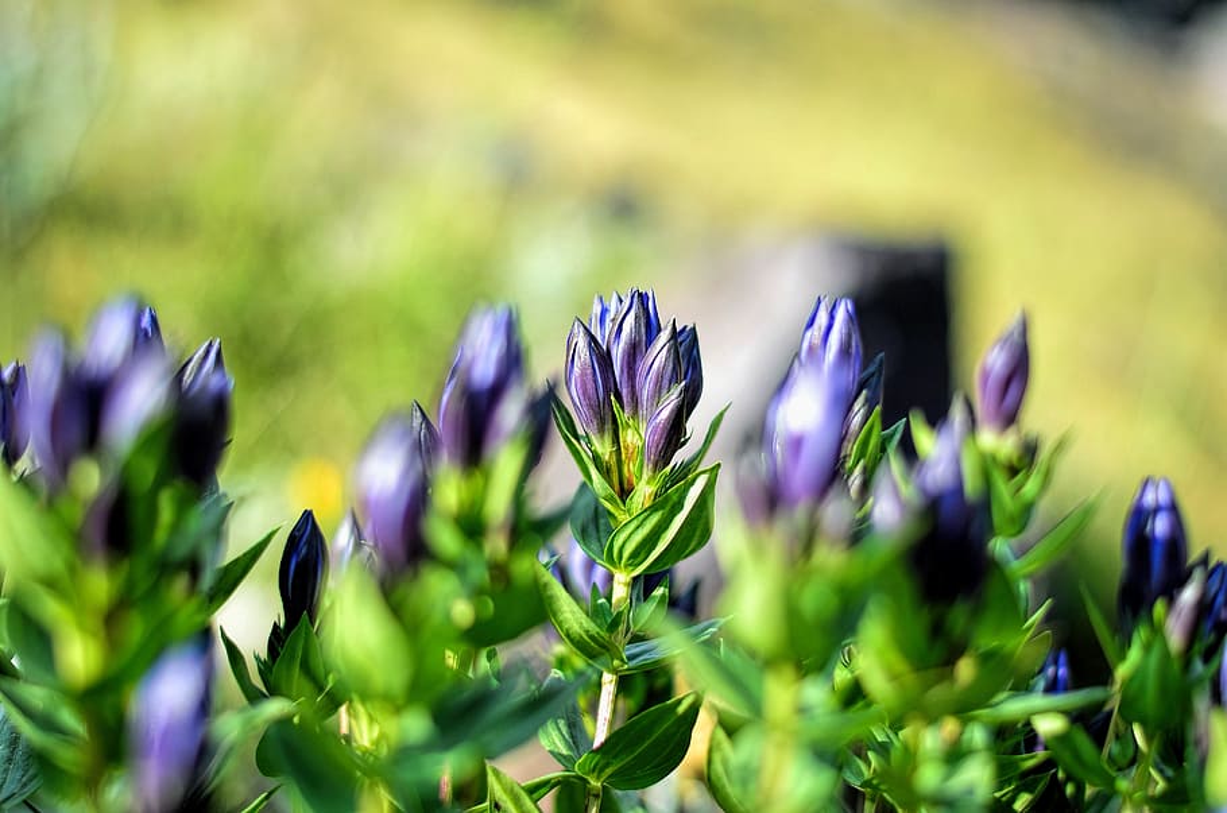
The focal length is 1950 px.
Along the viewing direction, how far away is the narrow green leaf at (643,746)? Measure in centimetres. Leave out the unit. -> 48
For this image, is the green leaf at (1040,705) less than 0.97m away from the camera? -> Yes
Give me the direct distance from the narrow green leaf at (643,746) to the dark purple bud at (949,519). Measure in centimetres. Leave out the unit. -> 12
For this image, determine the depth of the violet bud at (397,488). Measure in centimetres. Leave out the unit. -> 42
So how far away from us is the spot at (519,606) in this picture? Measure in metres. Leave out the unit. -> 0.43
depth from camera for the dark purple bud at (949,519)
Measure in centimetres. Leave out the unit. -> 40
